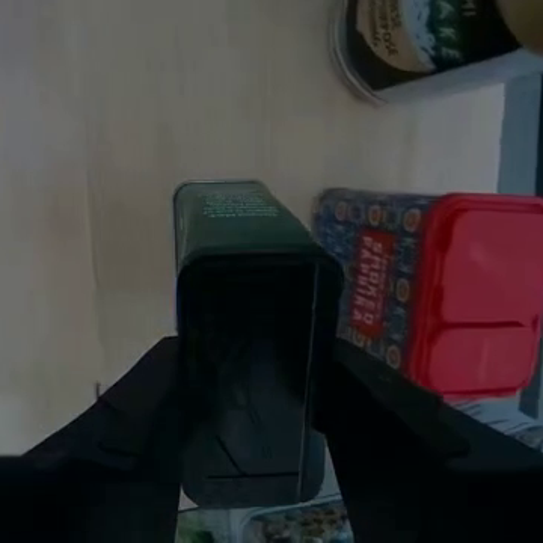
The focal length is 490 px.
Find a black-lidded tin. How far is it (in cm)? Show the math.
Location: (260, 278)
Edges: (183, 345), (333, 340)
Size in the image = sqrt((333 - 183)^2 + (345 - 340)^2) = 150 px
Actual size ≈ 2.8 cm
Distance = focal length * actual size / size in the image = 490 * 2.8 / 150 = 9.1 cm
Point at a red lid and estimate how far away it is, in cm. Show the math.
Location: (489, 233)
Edges: (467, 395), (496, 195)
Size in the image = sqrt((496 - 467)^2 + (395 - 195)^2) = 202 px
Actual size ≈ 6.3 cm
Distance = focal length * actual size / size in the image = 490 * 6.3 / 202 = 15.3 cm
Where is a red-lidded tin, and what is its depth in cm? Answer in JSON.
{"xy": [445, 257], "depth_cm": 14.3}
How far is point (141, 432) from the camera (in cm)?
6.4
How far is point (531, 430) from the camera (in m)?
0.17
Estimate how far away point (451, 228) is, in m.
0.14
